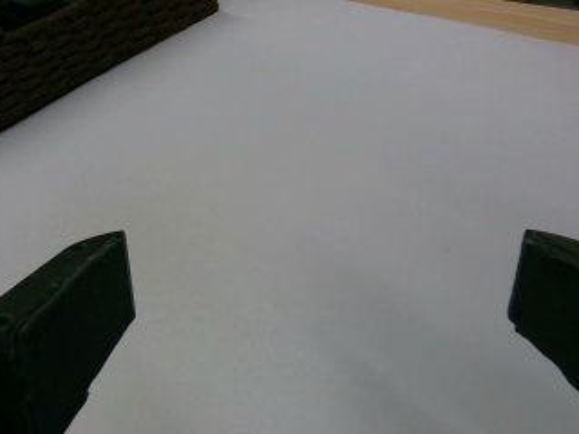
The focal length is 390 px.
Question: Where along the depth axis is the point at column 400, row 116, counting from the camera? Answer in cm. Use a full sentence.
Answer: The z-distance from the camera to the point at column 400, row 116 is 29 centimeters.

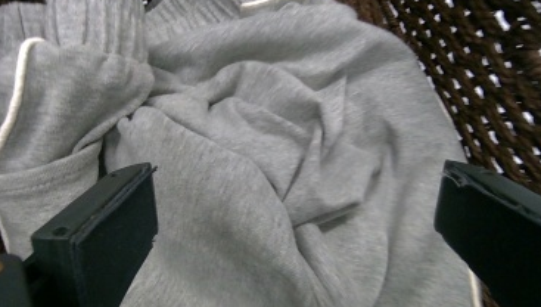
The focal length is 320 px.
Question: Where along the depth axis is the crumpled grey cloth at pixel column 245, row 164, counting from the camera? Answer in cm. Use a full sentence.
Answer: The z-distance from the camera to the crumpled grey cloth at pixel column 245, row 164 is 14 centimeters.

